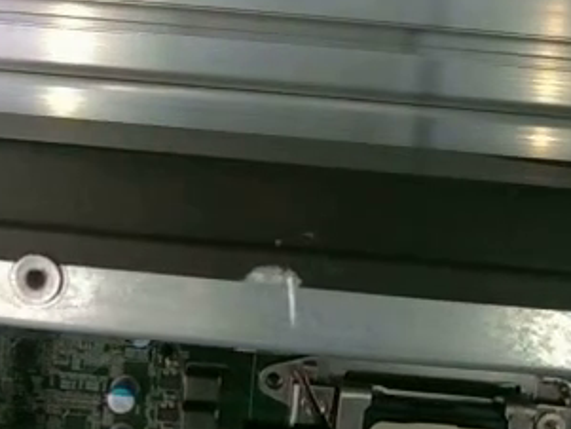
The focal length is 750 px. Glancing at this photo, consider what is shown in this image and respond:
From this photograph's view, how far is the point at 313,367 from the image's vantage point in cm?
23.1

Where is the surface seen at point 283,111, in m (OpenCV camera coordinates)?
(-0.001, -0.035, 0.249)

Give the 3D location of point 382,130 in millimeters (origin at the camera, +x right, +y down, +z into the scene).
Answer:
(32, -28, 251)

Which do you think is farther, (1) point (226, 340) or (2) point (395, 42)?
(2) point (395, 42)

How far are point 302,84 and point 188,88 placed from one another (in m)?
0.038

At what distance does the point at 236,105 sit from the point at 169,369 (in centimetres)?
8.7

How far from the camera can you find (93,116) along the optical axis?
0.245m

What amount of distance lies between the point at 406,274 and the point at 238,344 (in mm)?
18

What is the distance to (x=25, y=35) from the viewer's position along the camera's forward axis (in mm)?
240

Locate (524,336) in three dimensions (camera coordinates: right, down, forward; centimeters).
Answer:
(2.3, 1.2, 7.6)

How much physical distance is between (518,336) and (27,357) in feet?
0.613

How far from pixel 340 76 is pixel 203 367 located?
0.103 metres

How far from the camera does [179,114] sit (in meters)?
0.247

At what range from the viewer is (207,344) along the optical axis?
0.250ft

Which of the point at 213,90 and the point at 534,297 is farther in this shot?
the point at 213,90

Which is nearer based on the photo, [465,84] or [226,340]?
[226,340]

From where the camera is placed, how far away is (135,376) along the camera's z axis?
23.1 cm

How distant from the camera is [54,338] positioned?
22.9 centimetres

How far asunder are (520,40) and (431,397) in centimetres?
11.9

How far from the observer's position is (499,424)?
232 mm

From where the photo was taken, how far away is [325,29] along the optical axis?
0.806 feet
